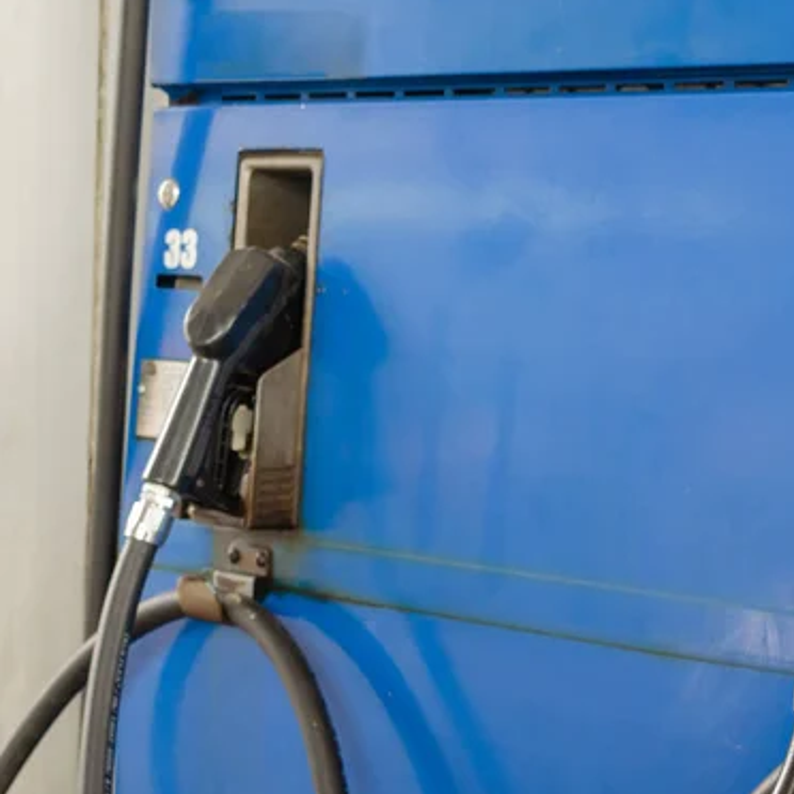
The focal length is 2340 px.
the black fuel nozzle at x=227, y=372 camera range: 2.12 m.
